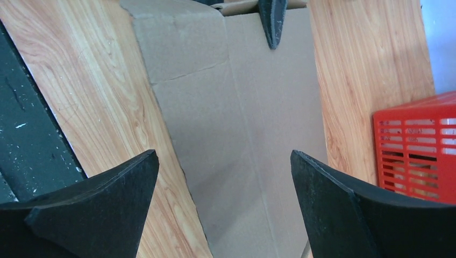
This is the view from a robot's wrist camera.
The gap between the jaw tips and the cardboard at pixel (236, 90) is about 4.7 cm.
